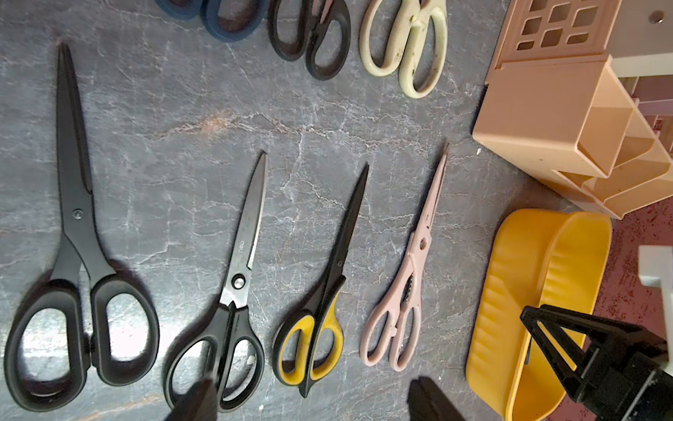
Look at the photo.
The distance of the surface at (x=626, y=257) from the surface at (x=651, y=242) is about four centimetres.
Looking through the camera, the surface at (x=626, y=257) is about sixty-eight centimetres away.
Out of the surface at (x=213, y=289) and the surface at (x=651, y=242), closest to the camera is the surface at (x=213, y=289).
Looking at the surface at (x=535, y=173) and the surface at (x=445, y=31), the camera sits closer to the surface at (x=445, y=31).
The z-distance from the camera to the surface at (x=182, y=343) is twenty-two centimetres.
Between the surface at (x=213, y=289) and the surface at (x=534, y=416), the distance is forty-four centimetres.
